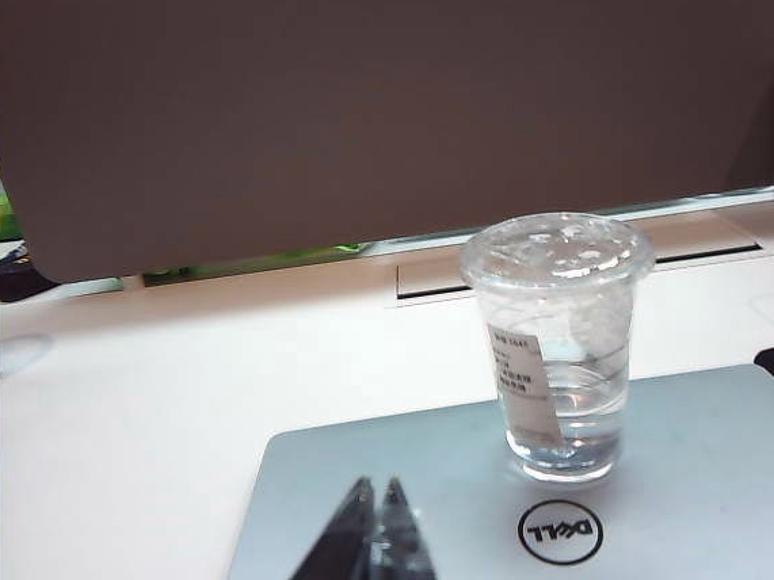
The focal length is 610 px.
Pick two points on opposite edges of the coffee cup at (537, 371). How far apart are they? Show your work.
True size ≈ 14.9 cm
Edges: (520, 464), (566, 214)
Apparent size = sqrt((566 - 520)^2 + (464 - 214)^2) = 254 px
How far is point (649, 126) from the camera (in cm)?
70.6
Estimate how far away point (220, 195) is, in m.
0.741
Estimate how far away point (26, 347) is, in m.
0.642
